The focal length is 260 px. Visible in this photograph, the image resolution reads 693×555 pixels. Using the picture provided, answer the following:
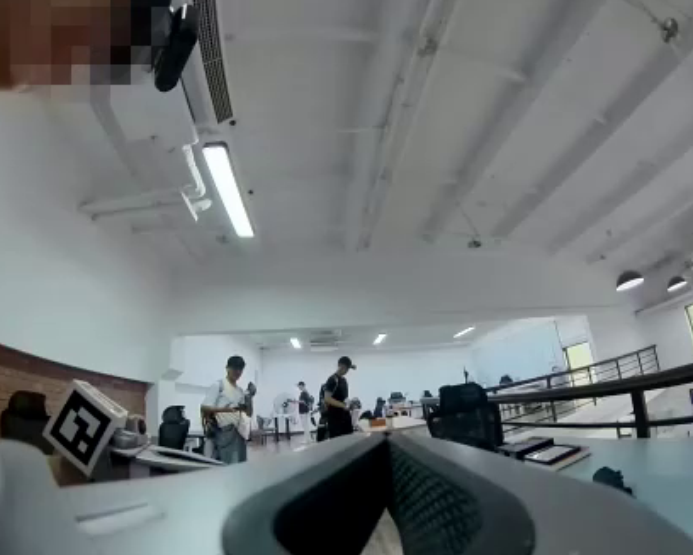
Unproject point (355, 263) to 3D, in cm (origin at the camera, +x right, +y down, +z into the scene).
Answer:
(14.0, -21.2, 395.6)

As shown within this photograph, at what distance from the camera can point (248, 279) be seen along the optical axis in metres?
3.752

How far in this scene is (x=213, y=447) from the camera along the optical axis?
192.6 cm

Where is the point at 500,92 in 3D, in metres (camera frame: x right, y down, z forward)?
(1.435, -1.915, 2.013)

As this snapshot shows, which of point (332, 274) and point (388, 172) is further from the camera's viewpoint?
point (332, 274)

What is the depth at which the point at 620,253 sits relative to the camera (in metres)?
3.735

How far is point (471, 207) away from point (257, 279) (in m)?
3.410

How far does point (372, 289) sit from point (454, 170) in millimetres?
1995

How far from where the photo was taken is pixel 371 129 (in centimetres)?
225.2

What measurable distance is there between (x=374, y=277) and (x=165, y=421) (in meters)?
3.181

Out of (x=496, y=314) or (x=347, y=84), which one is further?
(x=496, y=314)

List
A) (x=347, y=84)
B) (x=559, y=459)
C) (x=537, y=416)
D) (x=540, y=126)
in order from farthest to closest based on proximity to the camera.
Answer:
1. (x=537, y=416)
2. (x=540, y=126)
3. (x=347, y=84)
4. (x=559, y=459)

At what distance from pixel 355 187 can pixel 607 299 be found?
5.983 meters

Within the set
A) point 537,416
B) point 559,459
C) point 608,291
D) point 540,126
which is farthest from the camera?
point 608,291

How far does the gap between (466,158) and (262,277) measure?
125.56 inches

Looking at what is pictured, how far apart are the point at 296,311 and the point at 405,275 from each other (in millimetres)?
1729

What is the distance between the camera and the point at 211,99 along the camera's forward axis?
141.2 cm

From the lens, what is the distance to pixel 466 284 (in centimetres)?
394.4

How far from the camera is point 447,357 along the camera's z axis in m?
5.279

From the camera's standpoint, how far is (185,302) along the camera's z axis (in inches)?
139.40

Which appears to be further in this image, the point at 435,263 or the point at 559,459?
the point at 435,263

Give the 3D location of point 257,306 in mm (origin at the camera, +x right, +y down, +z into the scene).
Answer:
(-1266, 390, 3583)

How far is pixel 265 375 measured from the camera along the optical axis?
5.656 meters
